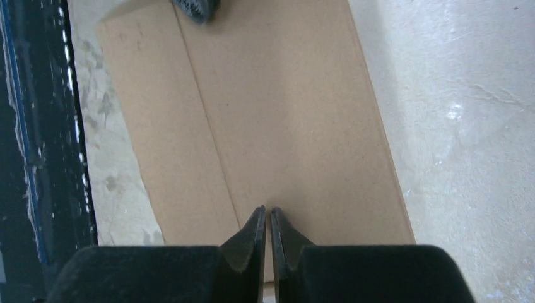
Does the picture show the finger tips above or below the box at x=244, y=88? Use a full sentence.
The finger tips appear below the box at x=244, y=88 in the picture.

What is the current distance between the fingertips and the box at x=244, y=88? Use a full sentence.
From the fingertips, the distance to the box comes to 6.4 cm.

